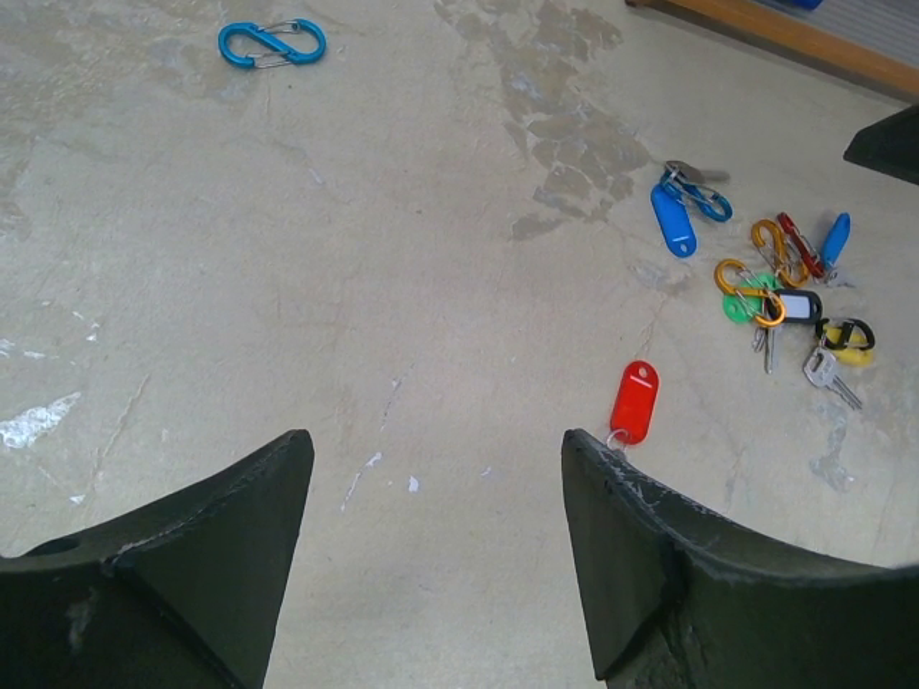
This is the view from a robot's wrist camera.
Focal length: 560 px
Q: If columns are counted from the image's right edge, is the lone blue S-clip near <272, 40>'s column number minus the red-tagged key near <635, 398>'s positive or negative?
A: Positive.
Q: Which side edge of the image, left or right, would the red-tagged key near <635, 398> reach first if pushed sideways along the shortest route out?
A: Right.
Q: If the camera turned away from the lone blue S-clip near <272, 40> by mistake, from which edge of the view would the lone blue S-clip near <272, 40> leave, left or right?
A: Left.
